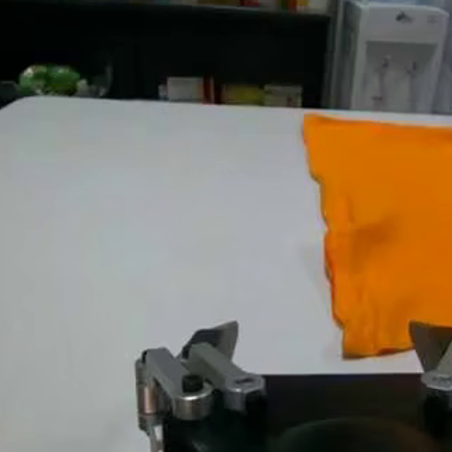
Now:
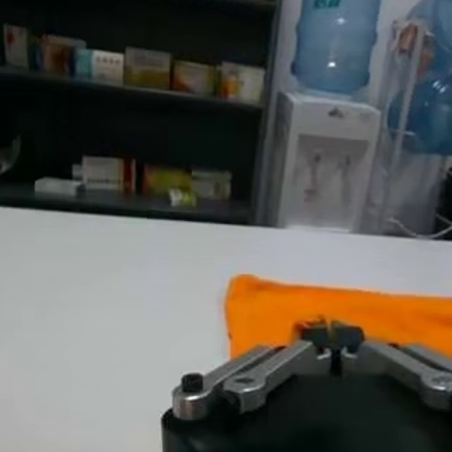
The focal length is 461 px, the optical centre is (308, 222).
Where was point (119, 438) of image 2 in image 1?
[267, 224]
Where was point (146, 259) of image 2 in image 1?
[256, 132]
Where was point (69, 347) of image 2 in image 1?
[219, 181]
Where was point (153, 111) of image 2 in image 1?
[226, 29]
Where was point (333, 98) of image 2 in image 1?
[400, 2]
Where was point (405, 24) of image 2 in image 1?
out of view
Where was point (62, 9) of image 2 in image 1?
out of view
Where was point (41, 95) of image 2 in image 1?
[126, 21]
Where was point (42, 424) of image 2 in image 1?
[216, 216]
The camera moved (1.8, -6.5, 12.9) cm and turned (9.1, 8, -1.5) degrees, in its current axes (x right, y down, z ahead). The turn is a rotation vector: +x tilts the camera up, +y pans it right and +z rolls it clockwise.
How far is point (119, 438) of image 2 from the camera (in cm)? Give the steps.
In image 1: (267, 224)
Lens distortion: small
Without the rotation = (267, 224) rotated by (-9.1, -8, 1.5) degrees = (199, 297)
Parallax in y = 297 - 438 = -141 px
Pixels from centre = 297 - 222 = 75 px
Depth = (focal length × move down - pixels from centre × move ahead) / parallax = (461 × (-6.5) - 75 × 12.9) / (-141) = (-2996.5 - 967.5) / (-141) = -3964 / (-141) = 28.1 cm
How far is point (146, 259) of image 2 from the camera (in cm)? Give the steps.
In image 1: (256, 132)
Lens distortion: small
Without the rotation = (256, 132) rotated by (-9.1, -8, 1.5) degrees = (192, 203)
Parallax in y = 203 - 259 = -56 px
Pixels from centre = 203 - 222 = -19 px
Depth = (focal length × move down - pixels from centre × move ahead) / parallax = (461 × (-6.5) - (-19) × 12.9) / (-56) = (-2996.5 - (-245.1)) / (-56) = -2751.4 / (-56) = 49.1 cm
